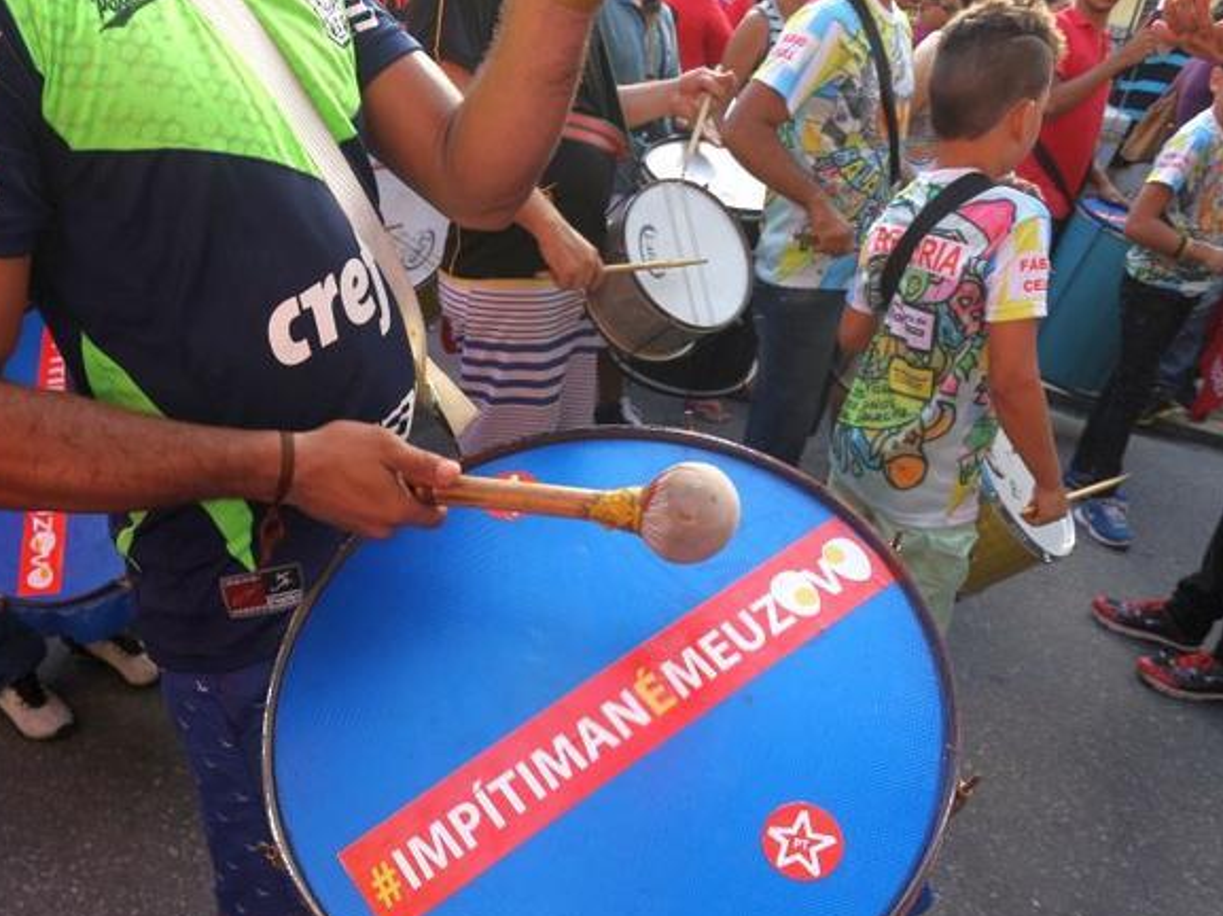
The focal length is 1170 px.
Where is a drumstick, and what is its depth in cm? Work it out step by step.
Location: (643, 512)
Edge pixels: (414, 490), (736, 516)
Size in pixels = √((736 − 414)² + (516 − 490)²) = 323 px
Physical size ≈ 22.0 cm
Depth = focal length × physical size ÷ size in pixels = 1170 × 22.0 ÷ 323 = 79.7 cm
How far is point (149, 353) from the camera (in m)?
0.787
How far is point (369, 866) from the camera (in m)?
0.794
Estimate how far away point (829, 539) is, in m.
0.897
